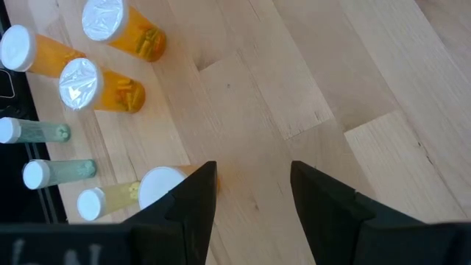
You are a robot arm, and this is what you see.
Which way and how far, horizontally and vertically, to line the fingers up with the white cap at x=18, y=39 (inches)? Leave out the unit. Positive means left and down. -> (8.7, -2.4)
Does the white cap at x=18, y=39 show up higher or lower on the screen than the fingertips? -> higher
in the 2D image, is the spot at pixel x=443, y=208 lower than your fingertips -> yes
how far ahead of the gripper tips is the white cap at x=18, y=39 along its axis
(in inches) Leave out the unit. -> 6.0
